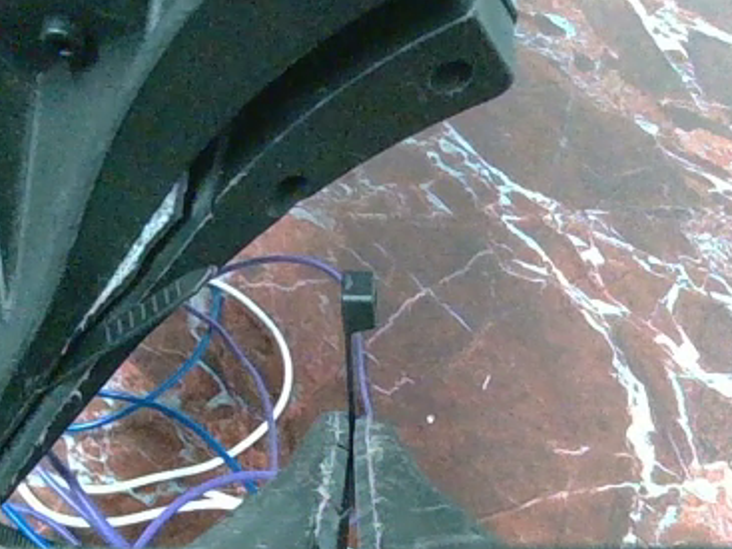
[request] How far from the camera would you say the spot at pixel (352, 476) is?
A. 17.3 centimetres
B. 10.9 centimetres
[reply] B
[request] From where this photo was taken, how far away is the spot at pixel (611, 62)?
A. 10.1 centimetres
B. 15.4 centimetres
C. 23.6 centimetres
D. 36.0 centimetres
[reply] D
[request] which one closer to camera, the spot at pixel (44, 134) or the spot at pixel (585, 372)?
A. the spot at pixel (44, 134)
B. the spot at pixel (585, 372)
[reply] A
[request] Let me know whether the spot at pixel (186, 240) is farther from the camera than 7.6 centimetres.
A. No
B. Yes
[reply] B
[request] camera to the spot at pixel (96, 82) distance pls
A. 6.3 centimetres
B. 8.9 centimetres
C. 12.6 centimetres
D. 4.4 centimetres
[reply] C
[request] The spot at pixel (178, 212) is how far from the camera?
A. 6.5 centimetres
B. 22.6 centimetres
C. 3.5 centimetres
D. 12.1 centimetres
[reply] D
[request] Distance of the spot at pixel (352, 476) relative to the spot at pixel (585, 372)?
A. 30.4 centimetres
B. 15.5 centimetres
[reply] B
